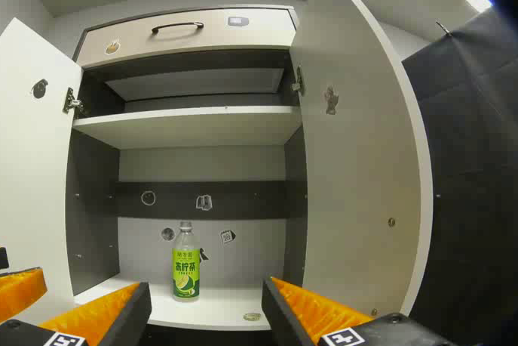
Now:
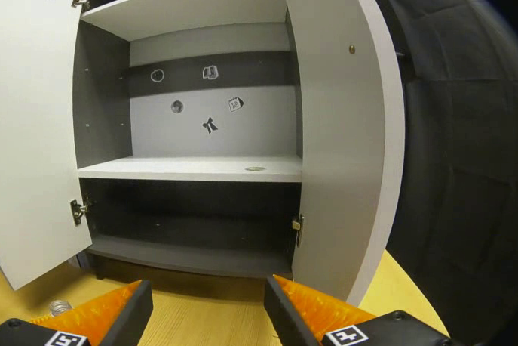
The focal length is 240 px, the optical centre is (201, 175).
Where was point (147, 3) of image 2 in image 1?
[148, 124]
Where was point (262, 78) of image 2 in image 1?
[256, 212]
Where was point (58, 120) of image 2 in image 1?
[50, 257]
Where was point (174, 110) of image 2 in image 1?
[165, 237]
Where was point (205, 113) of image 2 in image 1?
[196, 243]
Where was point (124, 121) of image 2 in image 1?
[112, 242]
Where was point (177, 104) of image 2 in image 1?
[168, 231]
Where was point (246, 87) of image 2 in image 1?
[240, 220]
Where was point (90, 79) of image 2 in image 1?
[80, 204]
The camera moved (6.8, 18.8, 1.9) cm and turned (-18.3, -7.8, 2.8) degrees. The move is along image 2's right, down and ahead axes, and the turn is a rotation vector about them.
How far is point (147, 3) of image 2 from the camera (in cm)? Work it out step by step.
Same point in image 1: (148, 124)
Lens distortion: too large to triangulate
Depth by eye ≈ 40.2 cm
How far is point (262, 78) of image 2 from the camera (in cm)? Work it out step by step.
Same point in image 1: (256, 212)
Lens distortion: too large to triangulate
Depth by eye ≈ 56.1 cm
